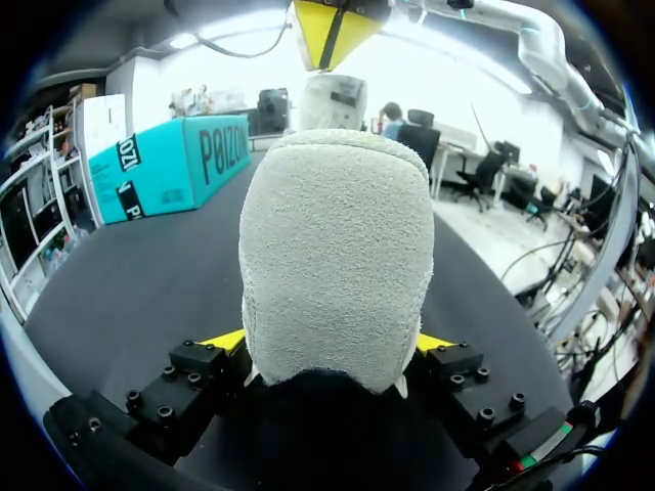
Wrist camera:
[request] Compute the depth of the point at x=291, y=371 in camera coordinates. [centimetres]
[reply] 6.7 centimetres
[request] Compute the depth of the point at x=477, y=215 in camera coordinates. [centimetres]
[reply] 237.1 centimetres
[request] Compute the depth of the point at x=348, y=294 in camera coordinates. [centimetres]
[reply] 6.2 centimetres
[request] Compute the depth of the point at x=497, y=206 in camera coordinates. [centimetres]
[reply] 286.9 centimetres
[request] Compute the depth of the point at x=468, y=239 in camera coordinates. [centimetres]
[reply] 180.6 centimetres
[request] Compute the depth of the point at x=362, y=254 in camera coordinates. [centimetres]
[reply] 6.1 centimetres
